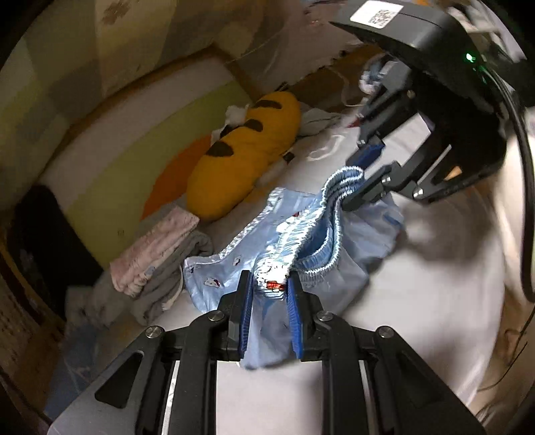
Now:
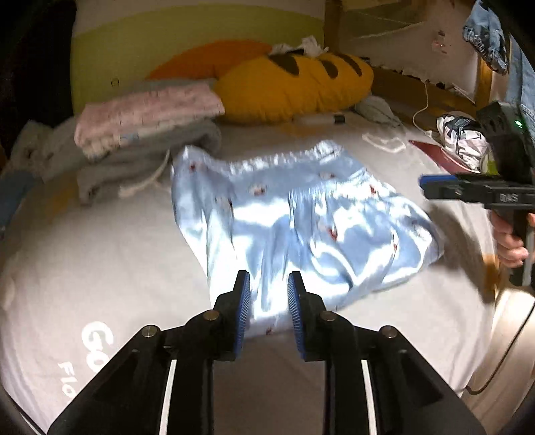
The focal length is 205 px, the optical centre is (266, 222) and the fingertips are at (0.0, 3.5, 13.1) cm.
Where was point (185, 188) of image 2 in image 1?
[192, 285]
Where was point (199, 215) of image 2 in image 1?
[201, 297]
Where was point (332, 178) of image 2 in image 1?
[282, 219]
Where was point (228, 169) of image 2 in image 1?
[218, 257]
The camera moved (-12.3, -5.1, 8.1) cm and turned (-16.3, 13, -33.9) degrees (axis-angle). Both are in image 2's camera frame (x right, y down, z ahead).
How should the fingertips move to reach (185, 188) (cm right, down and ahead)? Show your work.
Match in image 1: (192, 285)
Lens distortion: too large to triangulate
Estimated depth ≈ 22.0 cm
Right of the camera ≈ -9.3 cm
Down from the camera ≈ -3.9 cm
Offset = (right, down, depth) − fingertips = (-9.3, -3.9, 22.0) − (0.0, 3.5, 13.1) = (-9.3, -7.4, 8.9) cm
Is that point where the fingertips would close? no
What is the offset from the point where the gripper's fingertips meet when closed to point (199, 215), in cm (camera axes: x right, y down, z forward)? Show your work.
Match in image 1: (201, 297)
Lens distortion: too large to triangulate
Estimated depth ≈ 19.6 cm
Right of the camera ≈ -6.6 cm
Down from the camera ≈ -0.7 cm
Offset = (right, down, depth) − fingertips = (-6.6, -0.7, 19.6) − (0.0, 3.5, 13.1) = (-6.6, -4.2, 6.5) cm
Is that point where the fingertips would close? no
